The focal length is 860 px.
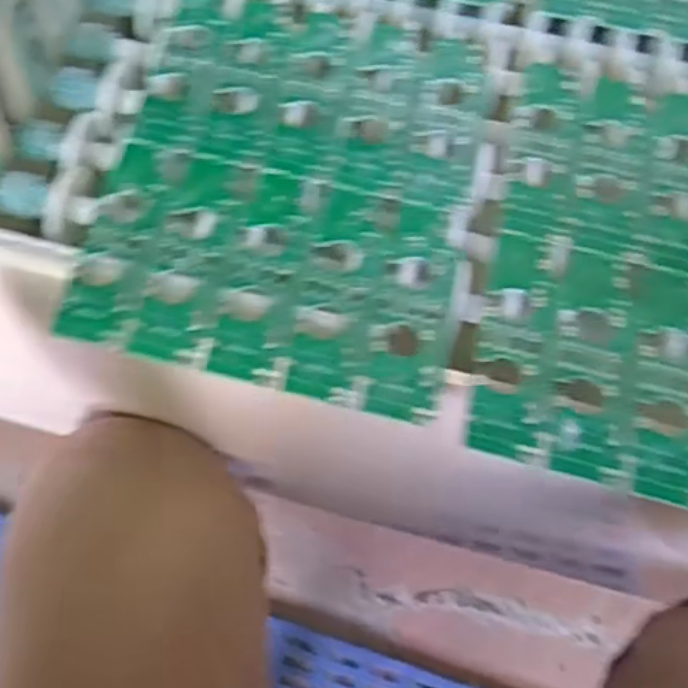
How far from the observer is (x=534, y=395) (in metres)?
0.38

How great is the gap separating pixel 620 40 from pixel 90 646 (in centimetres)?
44.7

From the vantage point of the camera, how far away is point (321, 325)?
1.251ft

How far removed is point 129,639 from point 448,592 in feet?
2.80

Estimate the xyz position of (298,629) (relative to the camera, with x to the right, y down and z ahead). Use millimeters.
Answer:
(-64, 379, 1201)

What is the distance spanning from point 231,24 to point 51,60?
100 millimetres

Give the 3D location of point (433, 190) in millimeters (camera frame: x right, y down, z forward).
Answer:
(42, -73, 412)

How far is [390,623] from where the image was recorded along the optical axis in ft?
4.13

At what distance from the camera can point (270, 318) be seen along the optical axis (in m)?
0.38

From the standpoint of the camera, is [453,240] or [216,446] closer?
[453,240]

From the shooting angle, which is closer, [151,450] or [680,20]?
[680,20]

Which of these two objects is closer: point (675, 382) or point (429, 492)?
point (675, 382)

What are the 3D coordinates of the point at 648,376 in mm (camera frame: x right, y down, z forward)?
(129, 13, 387)

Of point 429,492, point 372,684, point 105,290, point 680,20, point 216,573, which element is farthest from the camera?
point 372,684

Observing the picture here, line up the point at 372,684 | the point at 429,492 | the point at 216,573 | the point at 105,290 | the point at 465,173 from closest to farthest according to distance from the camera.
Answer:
the point at 105,290
the point at 465,173
the point at 216,573
the point at 429,492
the point at 372,684

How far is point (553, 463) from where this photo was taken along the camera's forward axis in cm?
37.2

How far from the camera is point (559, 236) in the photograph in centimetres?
41.1

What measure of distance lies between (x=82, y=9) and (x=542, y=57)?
25.7 cm

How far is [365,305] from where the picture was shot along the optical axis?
0.39 meters

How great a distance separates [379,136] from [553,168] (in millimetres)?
85

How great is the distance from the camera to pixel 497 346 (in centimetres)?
38.7

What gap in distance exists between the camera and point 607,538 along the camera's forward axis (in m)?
0.60

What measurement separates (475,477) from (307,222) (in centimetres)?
29.1
